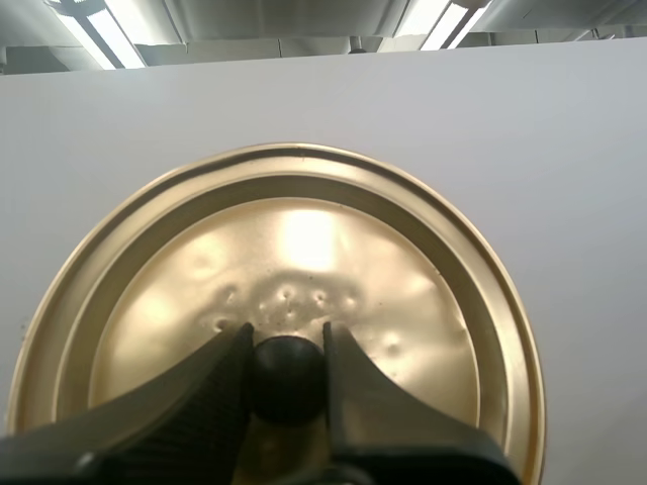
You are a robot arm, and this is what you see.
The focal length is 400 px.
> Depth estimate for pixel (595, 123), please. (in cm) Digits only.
42.8
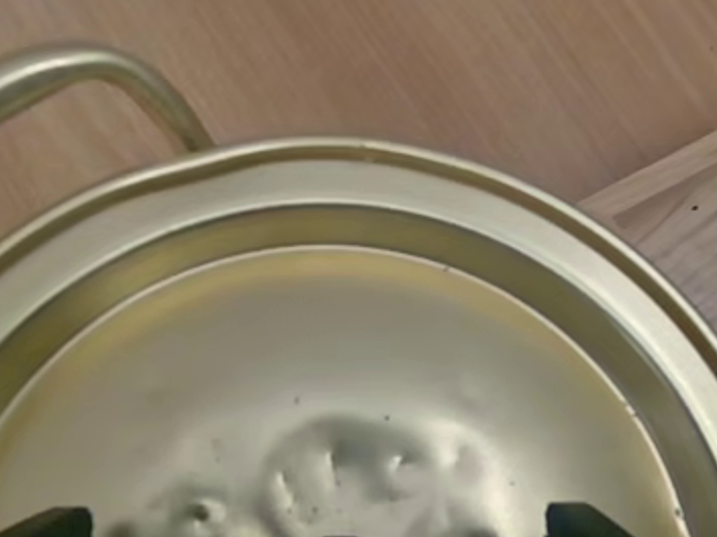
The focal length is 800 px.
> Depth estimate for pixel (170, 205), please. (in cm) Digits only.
14.8
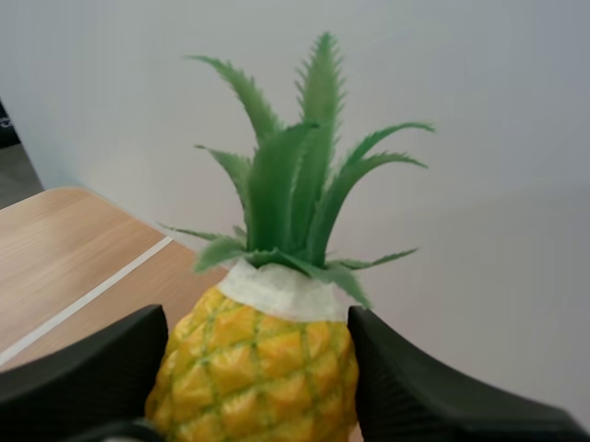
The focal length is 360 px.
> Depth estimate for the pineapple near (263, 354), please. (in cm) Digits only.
8.1
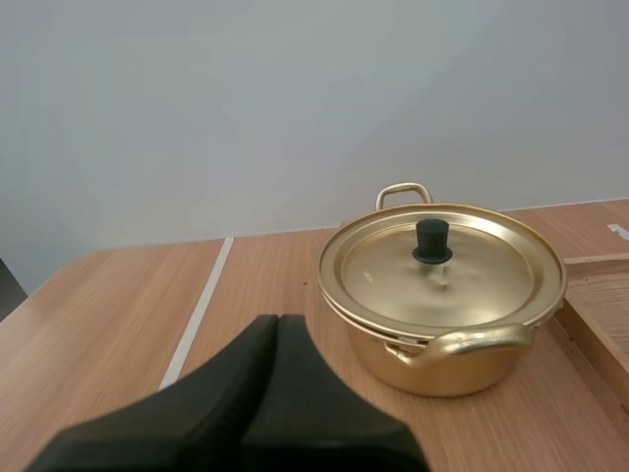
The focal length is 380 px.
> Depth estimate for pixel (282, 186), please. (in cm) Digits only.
47.1
